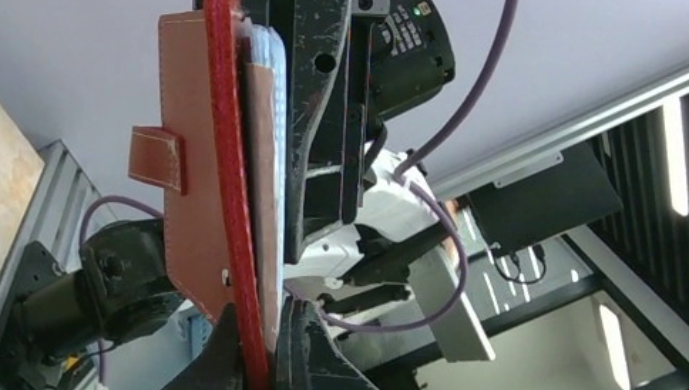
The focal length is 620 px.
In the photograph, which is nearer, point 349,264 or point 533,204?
point 349,264

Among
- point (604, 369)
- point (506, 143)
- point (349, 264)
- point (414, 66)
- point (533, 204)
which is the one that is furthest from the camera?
point (604, 369)

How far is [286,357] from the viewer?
109mm

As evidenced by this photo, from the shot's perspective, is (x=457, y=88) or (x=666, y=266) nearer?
(x=457, y=88)

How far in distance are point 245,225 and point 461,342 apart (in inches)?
41.05

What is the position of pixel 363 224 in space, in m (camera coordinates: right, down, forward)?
(0.015, 0.026, 0.546)

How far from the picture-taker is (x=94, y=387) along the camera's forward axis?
550 millimetres

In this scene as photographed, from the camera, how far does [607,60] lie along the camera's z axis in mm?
851

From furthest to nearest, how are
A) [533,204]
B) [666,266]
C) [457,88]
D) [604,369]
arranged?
[604,369], [666,266], [533,204], [457,88]

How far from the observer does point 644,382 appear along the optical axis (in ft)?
14.60

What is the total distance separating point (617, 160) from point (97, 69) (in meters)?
4.20

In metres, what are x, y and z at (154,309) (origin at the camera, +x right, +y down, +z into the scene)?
(-0.148, 0.089, 0.461)

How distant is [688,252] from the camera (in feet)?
12.88

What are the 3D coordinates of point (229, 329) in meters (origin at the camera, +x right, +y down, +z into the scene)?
(-0.023, 0.027, 0.122)

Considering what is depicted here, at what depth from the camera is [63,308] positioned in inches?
18.61

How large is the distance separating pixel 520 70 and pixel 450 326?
18.80 inches

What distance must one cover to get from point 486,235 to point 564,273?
3927mm

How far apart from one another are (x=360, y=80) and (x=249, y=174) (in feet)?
0.53

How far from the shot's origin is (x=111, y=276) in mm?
453

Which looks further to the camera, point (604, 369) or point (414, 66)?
point (604, 369)

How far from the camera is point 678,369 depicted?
4.23 metres

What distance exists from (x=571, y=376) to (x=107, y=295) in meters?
4.66

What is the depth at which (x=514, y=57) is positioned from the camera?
82.0 centimetres
